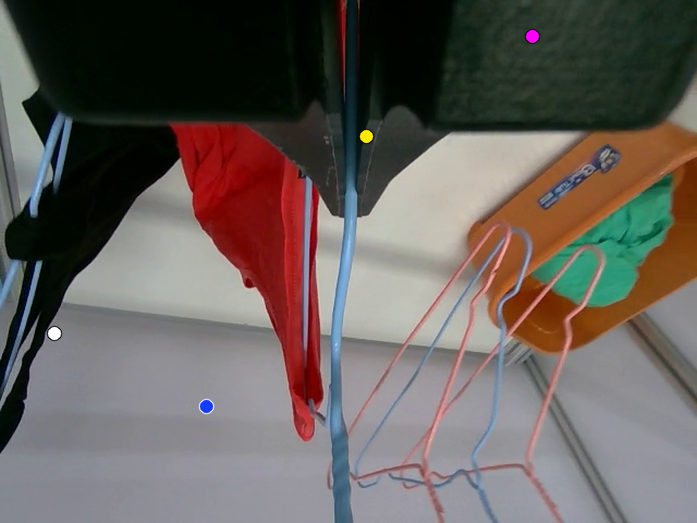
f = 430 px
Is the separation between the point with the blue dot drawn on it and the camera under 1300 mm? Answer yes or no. yes
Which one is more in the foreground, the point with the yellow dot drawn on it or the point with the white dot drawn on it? the point with the yellow dot drawn on it
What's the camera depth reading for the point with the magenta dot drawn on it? 30 mm
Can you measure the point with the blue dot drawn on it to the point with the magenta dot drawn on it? 774 mm
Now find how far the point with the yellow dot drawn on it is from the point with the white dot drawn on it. 809 mm
